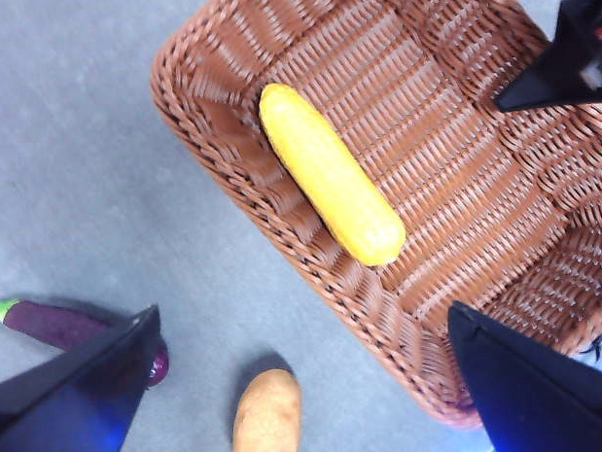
In the real scene, the surface at (265, 92) and the surface at (560, 319) are separated by 26.3cm, point to point.
The camera is separated from the surface at (417, 313) by 37.4cm.
The surface at (94, 354) sits 9.8cm from the camera.
Straight-line distance, the surface at (432, 444) to the surface at (417, 313): 13.6cm.
The surface at (219, 336) is farther from the camera than the surface at (265, 92) by 9.7cm.
Along the camera's viewing axis, the surface at (189, 166) is 45.8cm out.
